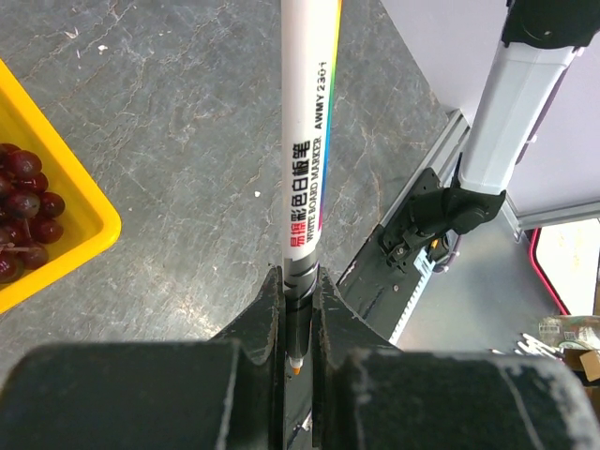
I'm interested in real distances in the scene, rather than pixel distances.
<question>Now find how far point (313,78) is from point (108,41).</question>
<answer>Roughly 14.3 inches</answer>
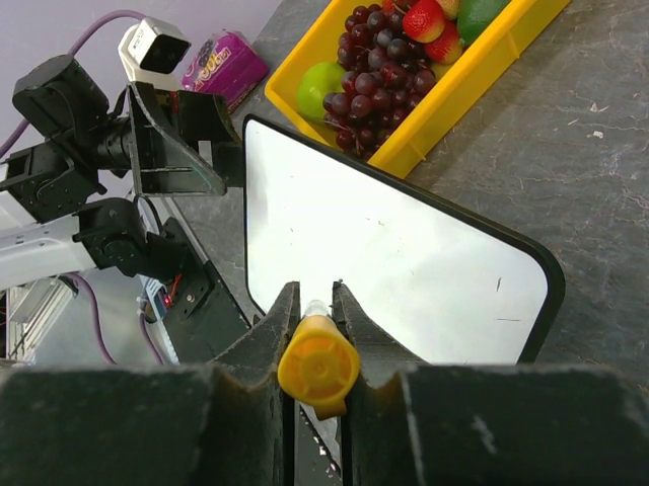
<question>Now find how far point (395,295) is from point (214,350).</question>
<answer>Roughly 12.6 inches</answer>
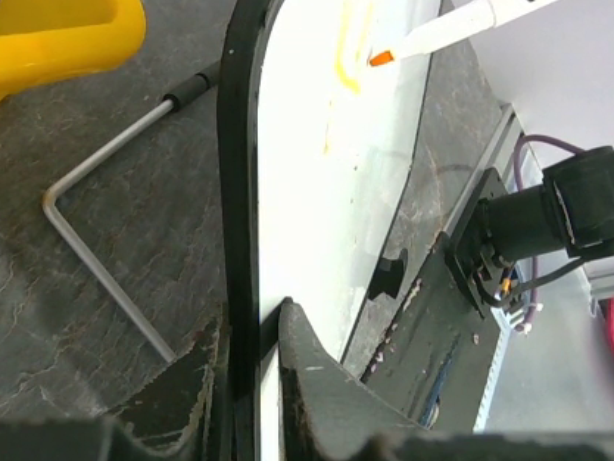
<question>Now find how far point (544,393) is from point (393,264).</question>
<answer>Roughly 12.5 inches</answer>
